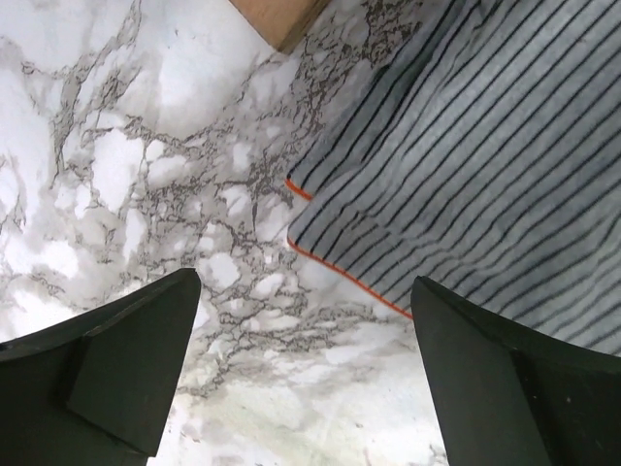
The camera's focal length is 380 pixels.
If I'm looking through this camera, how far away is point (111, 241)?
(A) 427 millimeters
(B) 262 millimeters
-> B
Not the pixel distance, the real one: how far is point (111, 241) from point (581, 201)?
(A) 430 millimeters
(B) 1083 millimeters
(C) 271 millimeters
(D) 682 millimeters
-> C
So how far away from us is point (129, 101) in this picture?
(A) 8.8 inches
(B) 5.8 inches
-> A
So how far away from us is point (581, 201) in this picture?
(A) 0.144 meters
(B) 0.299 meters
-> A
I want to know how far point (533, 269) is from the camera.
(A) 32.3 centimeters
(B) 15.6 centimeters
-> B
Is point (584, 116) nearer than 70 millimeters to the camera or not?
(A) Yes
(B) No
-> B
